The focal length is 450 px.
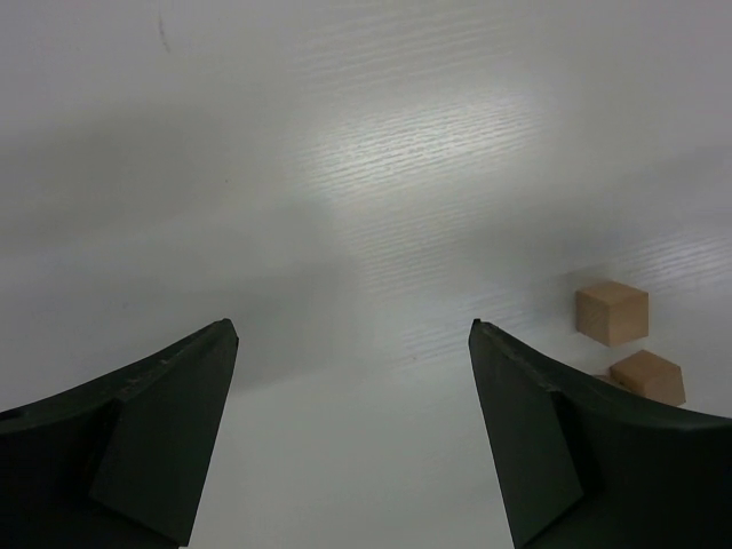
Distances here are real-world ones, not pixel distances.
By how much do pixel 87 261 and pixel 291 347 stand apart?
113 millimetres

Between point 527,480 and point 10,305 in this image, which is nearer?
point 527,480

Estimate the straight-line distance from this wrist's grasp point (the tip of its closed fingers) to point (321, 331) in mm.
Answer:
111

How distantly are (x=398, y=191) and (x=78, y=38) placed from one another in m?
0.17

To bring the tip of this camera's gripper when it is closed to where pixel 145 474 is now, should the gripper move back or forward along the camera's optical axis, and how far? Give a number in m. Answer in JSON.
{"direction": "back", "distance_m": 0.058}

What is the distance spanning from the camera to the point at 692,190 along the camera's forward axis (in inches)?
11.61

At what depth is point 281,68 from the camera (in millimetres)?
221

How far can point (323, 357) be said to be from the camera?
26.2 centimetres

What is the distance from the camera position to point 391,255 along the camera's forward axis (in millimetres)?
257

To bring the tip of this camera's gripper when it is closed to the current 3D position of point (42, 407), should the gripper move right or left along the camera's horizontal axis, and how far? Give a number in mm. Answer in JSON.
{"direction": "left", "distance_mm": 51}

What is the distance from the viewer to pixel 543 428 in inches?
3.45

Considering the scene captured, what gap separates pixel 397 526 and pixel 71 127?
30.3 cm

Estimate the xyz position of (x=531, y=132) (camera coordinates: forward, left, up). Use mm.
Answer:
(259, -94, 83)

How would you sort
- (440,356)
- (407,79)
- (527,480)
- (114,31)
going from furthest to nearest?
(440,356) → (407,79) → (114,31) → (527,480)

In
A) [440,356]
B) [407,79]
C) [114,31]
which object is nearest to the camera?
[114,31]

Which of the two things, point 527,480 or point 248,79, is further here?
point 248,79

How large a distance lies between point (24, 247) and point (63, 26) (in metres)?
0.10

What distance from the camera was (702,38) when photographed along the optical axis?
0.888ft

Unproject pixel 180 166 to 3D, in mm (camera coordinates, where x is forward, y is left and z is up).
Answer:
(221, 94, 54)

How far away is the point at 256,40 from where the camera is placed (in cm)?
21.6

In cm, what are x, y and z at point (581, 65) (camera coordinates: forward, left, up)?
(25.7, -12.2, 12.1)

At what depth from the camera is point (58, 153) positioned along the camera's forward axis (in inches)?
8.21

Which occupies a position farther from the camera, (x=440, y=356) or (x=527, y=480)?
(x=440, y=356)

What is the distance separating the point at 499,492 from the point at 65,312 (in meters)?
0.29

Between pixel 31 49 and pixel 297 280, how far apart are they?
0.16m

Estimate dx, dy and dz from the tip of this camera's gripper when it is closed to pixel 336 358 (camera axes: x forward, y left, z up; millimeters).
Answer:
(115, 13, -31)

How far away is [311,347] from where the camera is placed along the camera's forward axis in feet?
0.85
